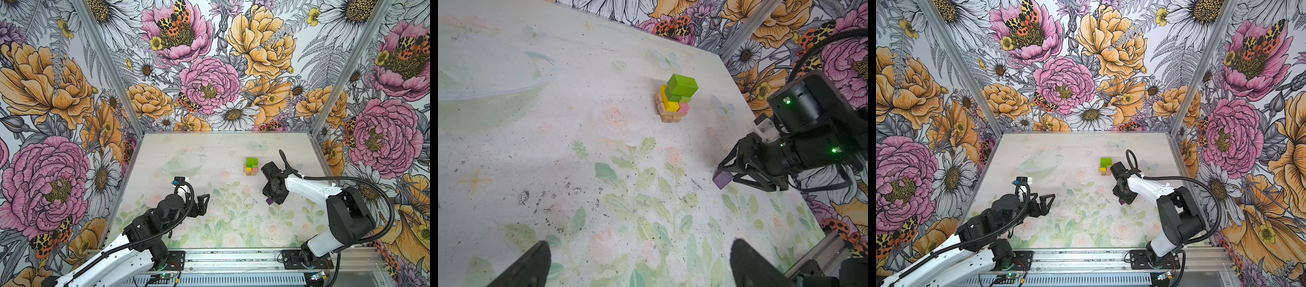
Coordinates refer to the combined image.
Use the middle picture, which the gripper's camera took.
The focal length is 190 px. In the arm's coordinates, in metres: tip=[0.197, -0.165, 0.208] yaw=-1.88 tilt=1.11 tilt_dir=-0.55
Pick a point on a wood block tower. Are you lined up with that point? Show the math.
Wood block tower: pixel (676, 99)
Going straight down, the gripper lands at: (574, 269)
Gap right in the image ≈ 0.161 m
Gap up in the image ≈ 0.309 m
Image right, in the arm's axes = (cos(yaw), sin(yaw)) = (cos(-1.88), sin(-1.88)) = (-0.304, -0.953)
Image up, in the arm's axes = (-sin(yaw), cos(yaw)) = (0.953, -0.304)
Move = gap right · image right + gap up · image up = 0.161 · (-0.304, -0.953) + 0.309 · (0.953, -0.304) = (0.246, -0.247) m
Target = tip + move = (0.197, -0.165) + (0.246, -0.247) = (0.443, -0.412) m
Distance to move = √(0.246² + (-0.247)²) = 0.349 m
Lined up (within 0.02 m)? 0.349 ≥ 0.02, so no
